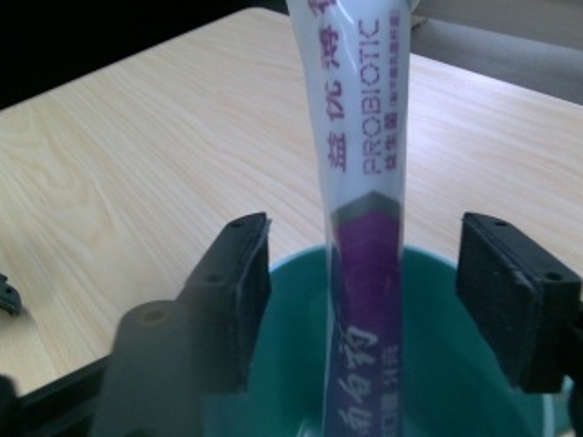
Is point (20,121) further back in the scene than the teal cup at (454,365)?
yep
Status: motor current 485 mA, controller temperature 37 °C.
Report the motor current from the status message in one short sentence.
The motor current is 485 mA.
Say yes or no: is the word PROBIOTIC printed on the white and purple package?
Yes, it is printed there.
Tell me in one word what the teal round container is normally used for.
Holding
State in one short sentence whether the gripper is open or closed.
The gripper is open.
